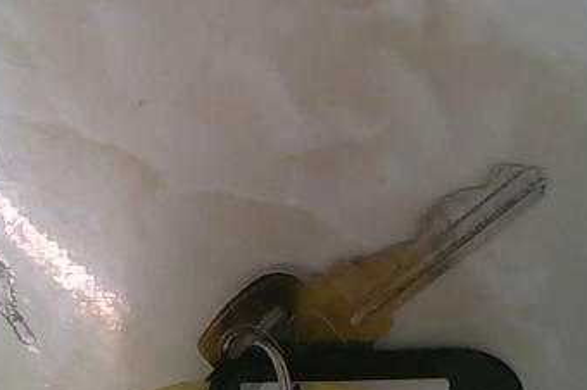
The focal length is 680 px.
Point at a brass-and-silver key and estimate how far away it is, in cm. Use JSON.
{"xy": [349, 302], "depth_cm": 9.7}
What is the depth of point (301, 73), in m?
0.090
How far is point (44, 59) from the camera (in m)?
0.092
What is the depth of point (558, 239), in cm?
9.3
